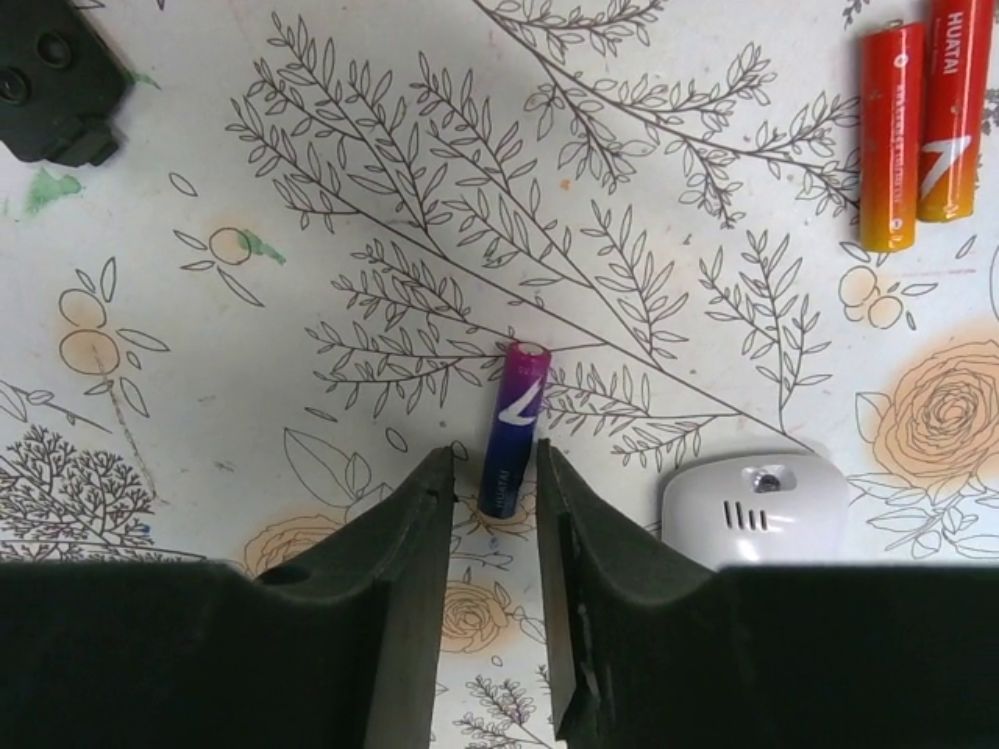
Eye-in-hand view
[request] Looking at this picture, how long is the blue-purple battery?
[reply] 4.5 centimeters
